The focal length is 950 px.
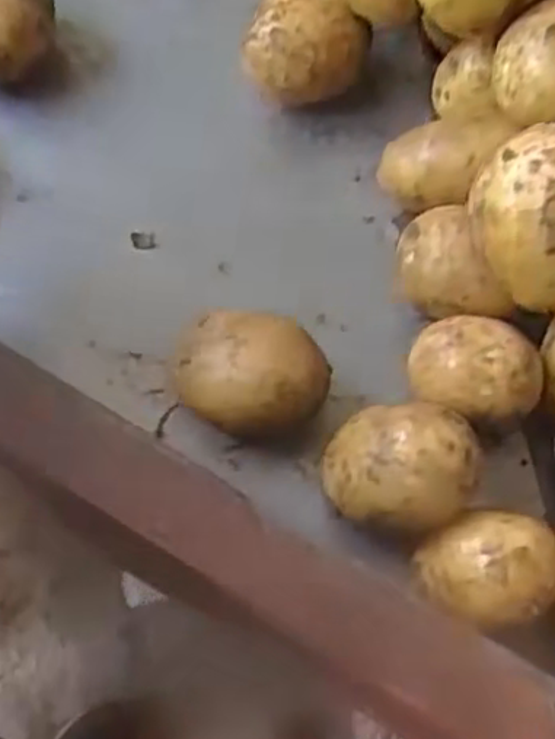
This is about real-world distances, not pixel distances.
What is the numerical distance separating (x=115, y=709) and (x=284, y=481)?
66.3 cm

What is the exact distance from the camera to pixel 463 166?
0.41 m

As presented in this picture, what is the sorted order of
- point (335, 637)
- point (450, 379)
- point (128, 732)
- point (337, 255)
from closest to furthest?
point (335, 637), point (450, 379), point (337, 255), point (128, 732)

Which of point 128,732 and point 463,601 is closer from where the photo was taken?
point 463,601

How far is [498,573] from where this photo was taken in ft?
1.09

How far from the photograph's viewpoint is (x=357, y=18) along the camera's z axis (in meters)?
0.45

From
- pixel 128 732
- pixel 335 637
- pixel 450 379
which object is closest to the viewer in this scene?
pixel 335 637

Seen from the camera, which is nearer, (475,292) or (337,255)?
(475,292)

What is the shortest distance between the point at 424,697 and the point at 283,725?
0.70m

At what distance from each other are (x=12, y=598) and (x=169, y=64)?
29.13 inches

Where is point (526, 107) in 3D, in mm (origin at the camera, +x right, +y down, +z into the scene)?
(101, -106, 401)

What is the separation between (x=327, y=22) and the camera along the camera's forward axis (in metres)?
0.45

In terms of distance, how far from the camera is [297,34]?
44.6cm

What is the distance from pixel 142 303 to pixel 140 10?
0.16 m

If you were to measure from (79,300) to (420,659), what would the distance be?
223mm

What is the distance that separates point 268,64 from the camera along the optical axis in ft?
1.49

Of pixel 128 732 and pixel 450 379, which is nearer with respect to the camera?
pixel 450 379

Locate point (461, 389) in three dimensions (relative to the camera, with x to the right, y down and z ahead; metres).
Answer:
(0.071, 0.008, 0.369)

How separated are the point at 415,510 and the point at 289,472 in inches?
2.79

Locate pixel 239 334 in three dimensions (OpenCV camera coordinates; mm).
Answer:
(-15, -13, 377)

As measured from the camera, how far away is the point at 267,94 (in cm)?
46.3

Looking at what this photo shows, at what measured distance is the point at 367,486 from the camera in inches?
13.79

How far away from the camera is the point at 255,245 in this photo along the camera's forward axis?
44.8cm
